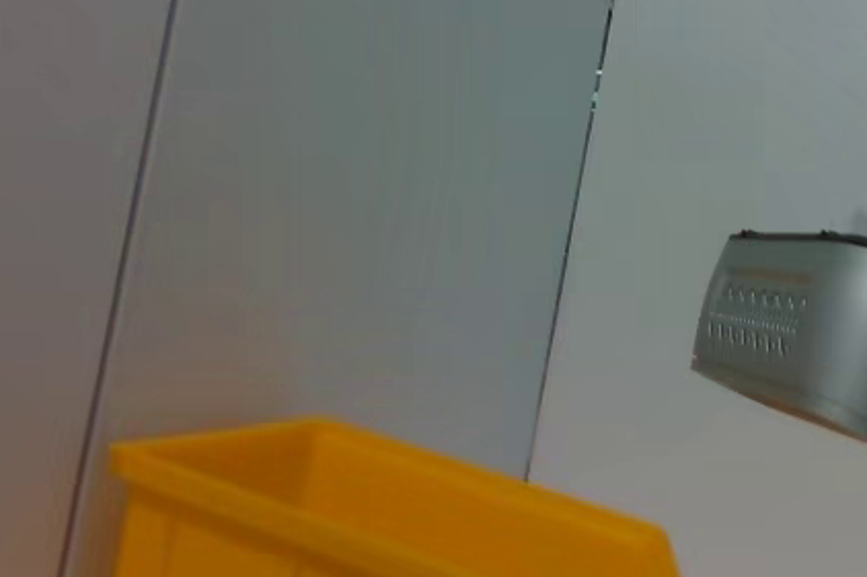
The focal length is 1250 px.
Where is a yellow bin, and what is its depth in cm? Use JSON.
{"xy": [307, 518], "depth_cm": 45.8}
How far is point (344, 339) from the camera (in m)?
0.65
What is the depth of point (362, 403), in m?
0.67
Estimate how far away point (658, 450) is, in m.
0.82
